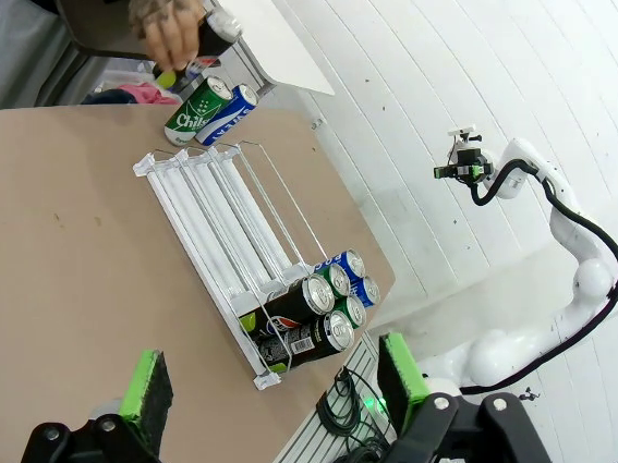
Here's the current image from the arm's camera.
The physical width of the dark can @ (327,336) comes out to 4.8 centimeters.
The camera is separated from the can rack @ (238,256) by 63.3 centimeters.
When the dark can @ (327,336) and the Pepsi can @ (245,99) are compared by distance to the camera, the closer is the dark can.
